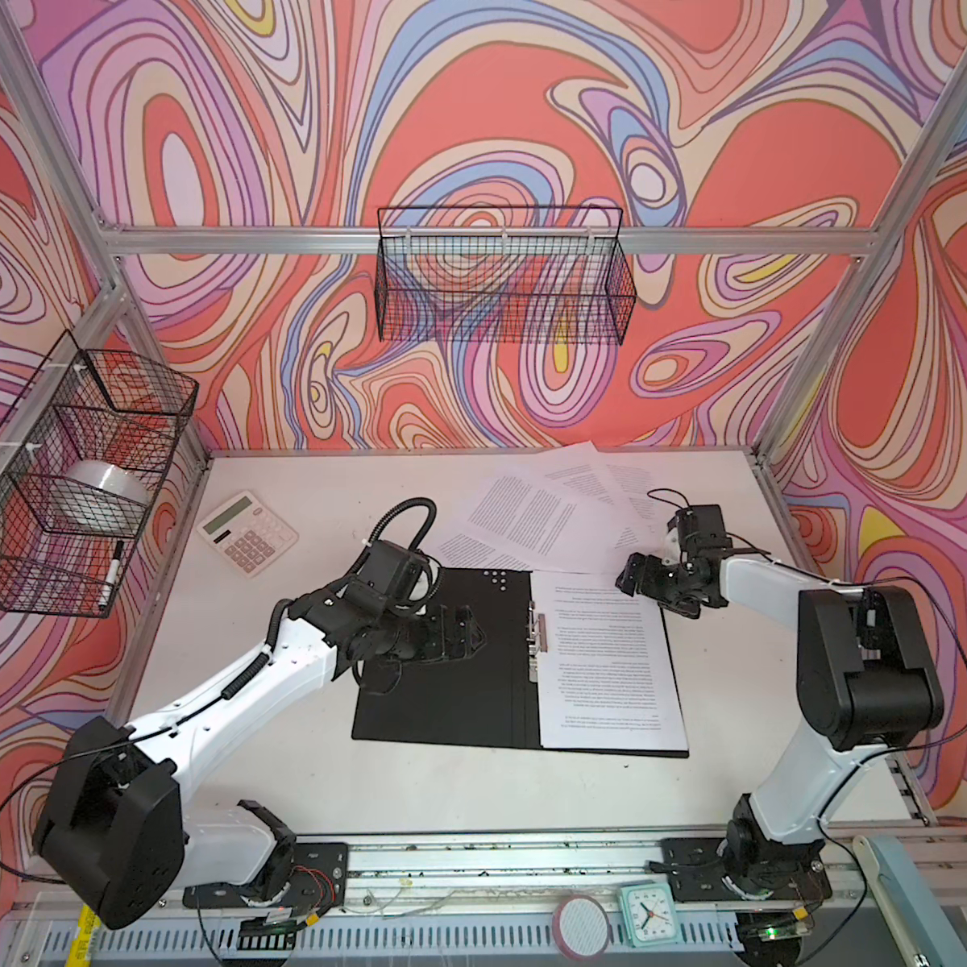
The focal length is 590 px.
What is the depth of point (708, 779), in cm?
84.0
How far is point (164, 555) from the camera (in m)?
1.12
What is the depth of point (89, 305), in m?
0.91
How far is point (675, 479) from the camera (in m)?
1.22
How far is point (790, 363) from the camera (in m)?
1.13
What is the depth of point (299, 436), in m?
1.25
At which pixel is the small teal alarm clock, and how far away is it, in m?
(649, 913), 0.705 m
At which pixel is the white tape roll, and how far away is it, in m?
(105, 483), 0.750 m
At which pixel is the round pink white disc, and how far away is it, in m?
(583, 927), 0.679 m
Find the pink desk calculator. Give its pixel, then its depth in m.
(244, 529), 1.079 m
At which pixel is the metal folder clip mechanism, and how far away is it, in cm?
(537, 621), 96.8 cm
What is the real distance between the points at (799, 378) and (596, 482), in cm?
42.7
